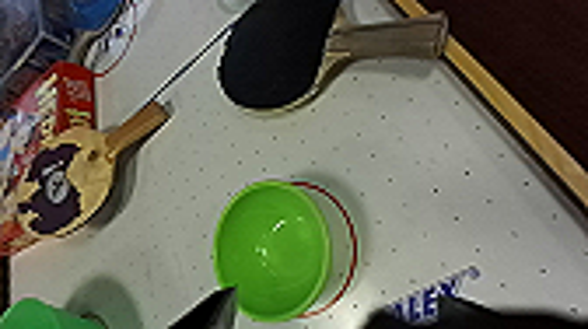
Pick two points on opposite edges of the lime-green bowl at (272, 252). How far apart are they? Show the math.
Actual size ≈ 10.1 cm
Opposite edges: (215, 252), (327, 252)
Size in pixels = 327 - 215 = 112 px
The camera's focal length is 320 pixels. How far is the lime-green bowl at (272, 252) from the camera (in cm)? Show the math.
Distance = focal length × actual size / size in pixels = 320 × 10.1 / 112 = 28.9 cm
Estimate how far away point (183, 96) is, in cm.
43.7
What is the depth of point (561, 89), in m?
0.860
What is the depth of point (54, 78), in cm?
54.1
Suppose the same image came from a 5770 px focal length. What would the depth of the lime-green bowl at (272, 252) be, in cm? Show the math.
Distance = focal length × actual size / size in pixels = 5770 × 10.1 / 112 = 520.3 cm
